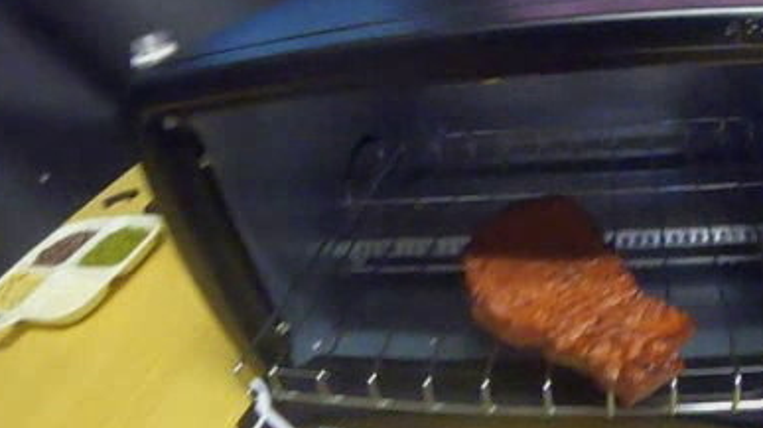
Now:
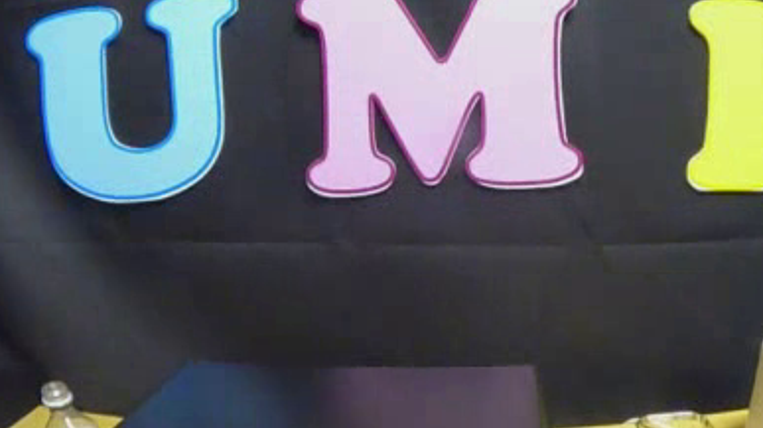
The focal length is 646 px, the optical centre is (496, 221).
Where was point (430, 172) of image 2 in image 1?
out of view
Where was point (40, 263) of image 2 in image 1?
out of view
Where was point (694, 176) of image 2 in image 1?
out of view
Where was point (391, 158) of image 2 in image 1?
out of view
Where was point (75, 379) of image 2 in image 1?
hidden
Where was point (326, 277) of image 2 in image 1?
out of view
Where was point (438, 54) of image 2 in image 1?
out of view
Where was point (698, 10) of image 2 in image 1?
out of view
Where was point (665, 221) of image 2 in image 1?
out of view
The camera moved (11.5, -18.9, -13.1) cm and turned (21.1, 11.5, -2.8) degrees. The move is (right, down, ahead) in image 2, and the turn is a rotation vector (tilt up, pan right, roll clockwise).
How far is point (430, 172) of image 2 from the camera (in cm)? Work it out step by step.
Same point in image 1: out of view, so can't triangulate
Depth ~ 84.2 cm
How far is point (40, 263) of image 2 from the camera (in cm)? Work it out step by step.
Same point in image 1: out of view, so can't triangulate
Depth ~ 77.3 cm
